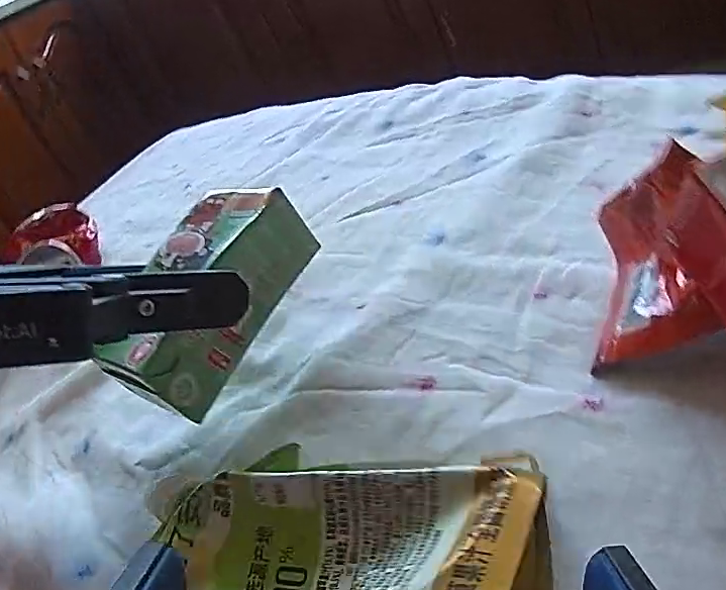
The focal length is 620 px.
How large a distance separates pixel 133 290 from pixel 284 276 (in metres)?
0.064

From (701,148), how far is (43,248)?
40.2 centimetres

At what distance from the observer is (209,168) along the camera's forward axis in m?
0.502

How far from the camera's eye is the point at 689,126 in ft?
0.909

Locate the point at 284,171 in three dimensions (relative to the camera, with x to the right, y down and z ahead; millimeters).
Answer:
(-54, -86, 422)

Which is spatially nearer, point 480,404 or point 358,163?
point 480,404

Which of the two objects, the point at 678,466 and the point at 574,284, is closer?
the point at 678,466

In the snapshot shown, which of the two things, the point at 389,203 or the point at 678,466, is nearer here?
the point at 678,466

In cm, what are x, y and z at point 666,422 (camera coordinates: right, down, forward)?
(8.8, 3.5, 16.1)

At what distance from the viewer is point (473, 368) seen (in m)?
0.209

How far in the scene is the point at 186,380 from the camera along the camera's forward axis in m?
0.207

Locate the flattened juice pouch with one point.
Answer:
(369,561)

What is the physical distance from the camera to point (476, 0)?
1.262m

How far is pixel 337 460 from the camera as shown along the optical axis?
200mm

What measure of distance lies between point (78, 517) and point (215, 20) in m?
1.328

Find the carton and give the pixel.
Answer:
[253, 261]

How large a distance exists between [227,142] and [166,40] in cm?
99.7

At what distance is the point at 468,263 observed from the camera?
0.256 m

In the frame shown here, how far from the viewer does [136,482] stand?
0.231 m
